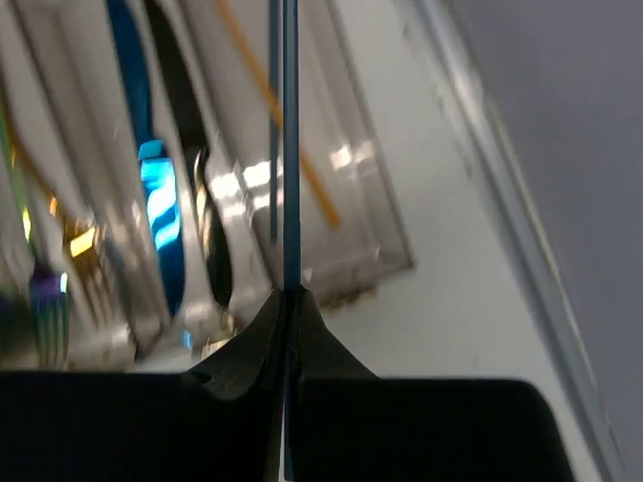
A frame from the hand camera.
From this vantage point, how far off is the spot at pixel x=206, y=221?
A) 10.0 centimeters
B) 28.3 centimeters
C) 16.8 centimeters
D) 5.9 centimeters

B)

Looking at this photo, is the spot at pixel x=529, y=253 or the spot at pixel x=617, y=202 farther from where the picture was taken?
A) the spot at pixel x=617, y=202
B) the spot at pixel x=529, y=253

B)

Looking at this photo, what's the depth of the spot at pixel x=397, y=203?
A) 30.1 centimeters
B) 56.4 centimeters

A)

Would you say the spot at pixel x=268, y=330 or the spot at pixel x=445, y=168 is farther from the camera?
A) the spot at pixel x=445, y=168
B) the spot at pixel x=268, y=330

A)

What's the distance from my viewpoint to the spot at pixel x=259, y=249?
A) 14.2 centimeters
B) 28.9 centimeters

B)

